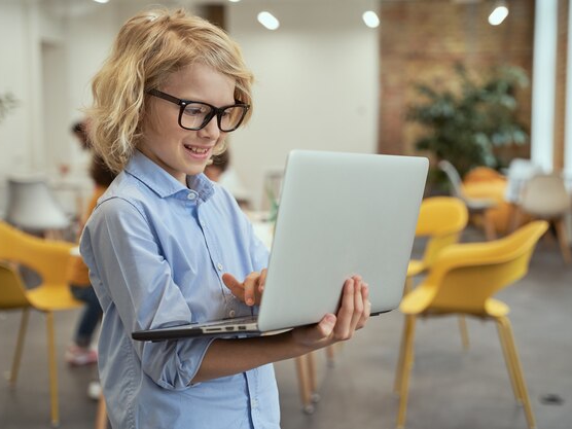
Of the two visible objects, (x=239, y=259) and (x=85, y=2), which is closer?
(x=239, y=259)

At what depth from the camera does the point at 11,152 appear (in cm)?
847

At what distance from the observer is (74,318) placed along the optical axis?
207 inches

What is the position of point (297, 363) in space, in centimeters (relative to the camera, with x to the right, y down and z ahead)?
(5, 66, 341)

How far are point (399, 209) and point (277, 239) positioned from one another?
0.29 meters

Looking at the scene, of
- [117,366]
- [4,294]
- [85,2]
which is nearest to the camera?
[117,366]

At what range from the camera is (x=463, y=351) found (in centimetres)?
444

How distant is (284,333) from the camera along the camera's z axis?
3.90 feet

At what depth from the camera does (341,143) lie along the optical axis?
9.99 m

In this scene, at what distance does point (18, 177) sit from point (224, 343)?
23.0ft

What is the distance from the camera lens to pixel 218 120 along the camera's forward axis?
4.10 ft

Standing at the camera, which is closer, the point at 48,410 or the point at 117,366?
the point at 117,366

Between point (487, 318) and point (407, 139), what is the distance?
27.0 feet

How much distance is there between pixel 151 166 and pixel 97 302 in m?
2.62

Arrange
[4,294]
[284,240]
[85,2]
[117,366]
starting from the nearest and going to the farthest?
[284,240] → [117,366] → [4,294] → [85,2]

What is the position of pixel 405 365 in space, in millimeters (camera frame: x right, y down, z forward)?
(506, 639, 3251)

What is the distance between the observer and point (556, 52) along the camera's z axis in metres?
9.66

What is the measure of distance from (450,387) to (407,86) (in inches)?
317

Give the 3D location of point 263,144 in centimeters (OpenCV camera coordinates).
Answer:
(-29, -92, 1018)

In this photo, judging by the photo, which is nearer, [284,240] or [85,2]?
[284,240]

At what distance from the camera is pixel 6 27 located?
8.45 meters

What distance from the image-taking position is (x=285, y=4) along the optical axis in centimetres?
1001

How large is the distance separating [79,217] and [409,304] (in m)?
4.85
